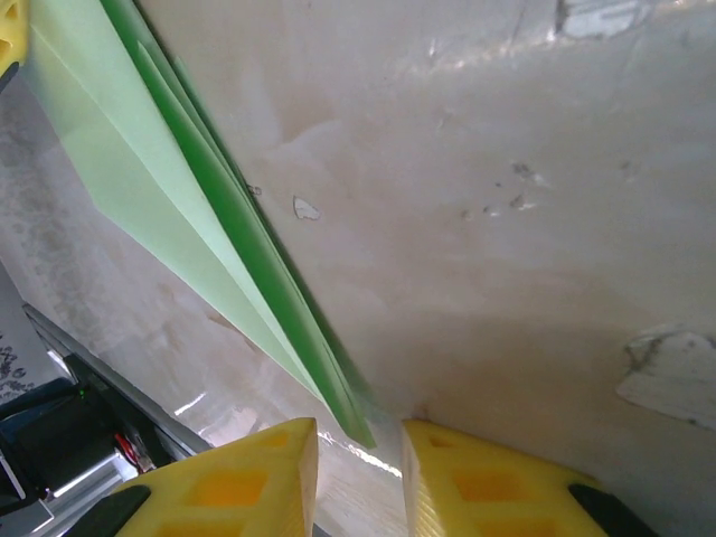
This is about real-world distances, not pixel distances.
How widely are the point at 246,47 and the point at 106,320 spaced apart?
0.23 m

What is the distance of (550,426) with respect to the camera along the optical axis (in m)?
0.07

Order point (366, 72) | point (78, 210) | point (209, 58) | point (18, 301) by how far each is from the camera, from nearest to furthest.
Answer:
point (366, 72), point (209, 58), point (78, 210), point (18, 301)

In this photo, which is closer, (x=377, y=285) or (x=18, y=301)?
(x=377, y=285)

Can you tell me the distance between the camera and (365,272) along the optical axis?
0.08 m

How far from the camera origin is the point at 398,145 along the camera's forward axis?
6.3cm

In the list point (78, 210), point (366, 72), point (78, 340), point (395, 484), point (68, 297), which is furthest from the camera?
point (78, 340)

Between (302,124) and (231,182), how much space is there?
0.03 m

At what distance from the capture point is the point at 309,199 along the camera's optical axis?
0.08m

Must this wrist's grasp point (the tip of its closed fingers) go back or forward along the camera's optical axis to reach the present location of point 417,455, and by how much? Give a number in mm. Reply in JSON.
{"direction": "back", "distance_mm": 19}

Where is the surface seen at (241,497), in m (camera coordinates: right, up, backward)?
(-0.019, -0.036, -0.070)

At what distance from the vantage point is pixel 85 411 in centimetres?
35.2

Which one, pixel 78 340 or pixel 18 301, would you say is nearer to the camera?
pixel 78 340

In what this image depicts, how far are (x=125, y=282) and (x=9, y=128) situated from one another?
0.346 ft

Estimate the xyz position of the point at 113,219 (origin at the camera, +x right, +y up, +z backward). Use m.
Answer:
(-0.092, 0.020, -0.164)

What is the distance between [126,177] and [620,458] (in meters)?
0.14

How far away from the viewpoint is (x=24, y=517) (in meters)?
0.30

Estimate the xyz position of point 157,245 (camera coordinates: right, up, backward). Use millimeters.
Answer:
(-66, 9, -144)

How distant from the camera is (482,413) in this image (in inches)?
2.96

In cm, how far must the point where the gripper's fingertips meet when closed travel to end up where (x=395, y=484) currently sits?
2.2

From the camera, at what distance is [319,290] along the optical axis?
0.09 metres

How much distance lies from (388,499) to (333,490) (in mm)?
27

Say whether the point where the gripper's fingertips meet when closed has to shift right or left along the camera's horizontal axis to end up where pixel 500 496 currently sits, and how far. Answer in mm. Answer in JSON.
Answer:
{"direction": "right", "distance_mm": 21}

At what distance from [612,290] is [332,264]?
0.160ft

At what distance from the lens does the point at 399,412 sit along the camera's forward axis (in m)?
0.09

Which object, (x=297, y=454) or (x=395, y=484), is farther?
(x=395, y=484)

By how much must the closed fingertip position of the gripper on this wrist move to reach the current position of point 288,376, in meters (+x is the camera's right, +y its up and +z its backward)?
(-0.020, 0.007, -0.027)
